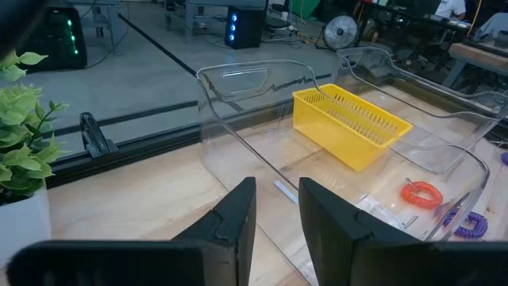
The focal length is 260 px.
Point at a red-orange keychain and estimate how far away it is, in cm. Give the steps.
Pixel: (417, 187)
Edge pixels: (402, 187), (441, 200)
Span in pixels = √((441 - 402)² + (200 - 187)²) = 41 px
Actual span ≈ 5.2 cm
Distance = focal length × actual span / span in pixels = 260 × 5.2 / 41 = 33.0 cm
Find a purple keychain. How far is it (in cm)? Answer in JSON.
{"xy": [468, 233], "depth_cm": 29.2}
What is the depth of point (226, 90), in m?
0.326
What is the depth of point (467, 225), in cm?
31.0
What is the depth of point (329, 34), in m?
3.937
